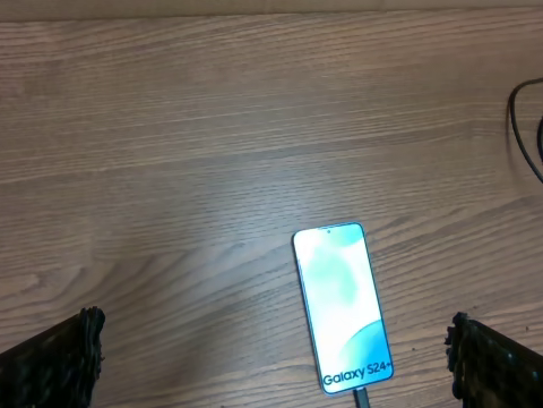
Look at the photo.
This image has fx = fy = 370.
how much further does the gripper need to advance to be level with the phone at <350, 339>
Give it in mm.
Approximately 193 millimeters.
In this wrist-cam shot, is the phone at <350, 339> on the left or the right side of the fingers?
right
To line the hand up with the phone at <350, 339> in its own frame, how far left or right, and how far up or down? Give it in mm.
70 millimeters to the right, 203 millimeters down.
